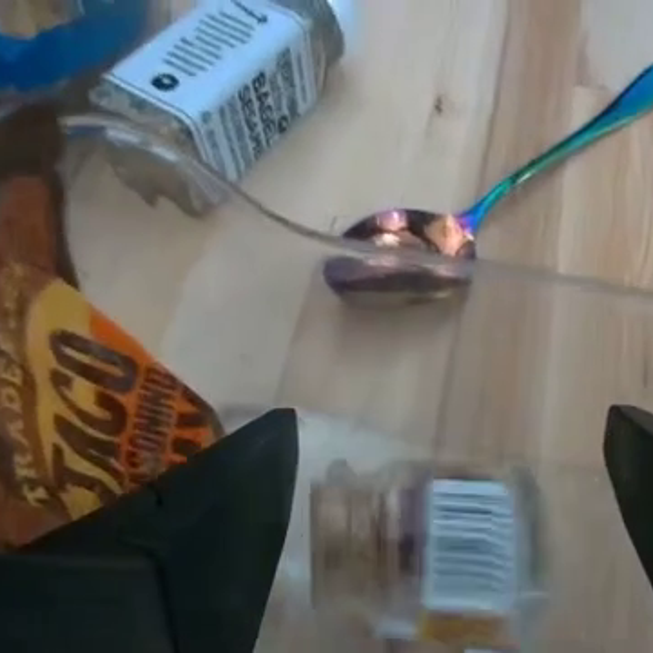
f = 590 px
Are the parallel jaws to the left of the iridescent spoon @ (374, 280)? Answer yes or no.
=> No.
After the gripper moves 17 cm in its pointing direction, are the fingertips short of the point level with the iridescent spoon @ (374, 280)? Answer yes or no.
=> No.
